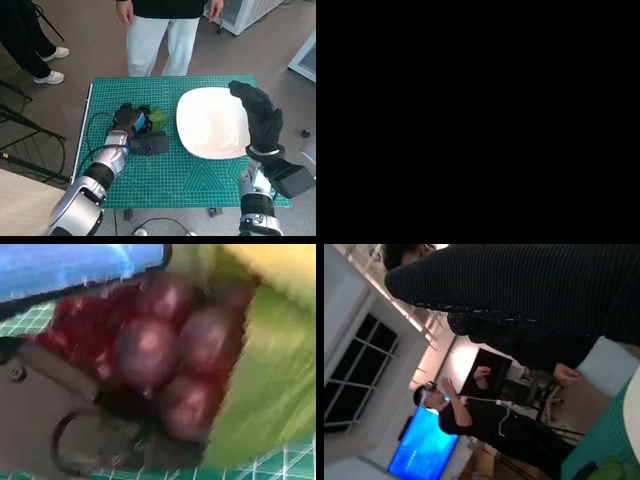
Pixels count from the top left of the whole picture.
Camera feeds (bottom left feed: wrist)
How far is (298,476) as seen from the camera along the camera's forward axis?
0.127m

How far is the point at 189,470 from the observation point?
137 millimetres

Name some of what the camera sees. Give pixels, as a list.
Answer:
- grapes [179,353]

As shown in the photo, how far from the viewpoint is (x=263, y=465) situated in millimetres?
133

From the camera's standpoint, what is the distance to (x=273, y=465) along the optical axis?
0.132 metres
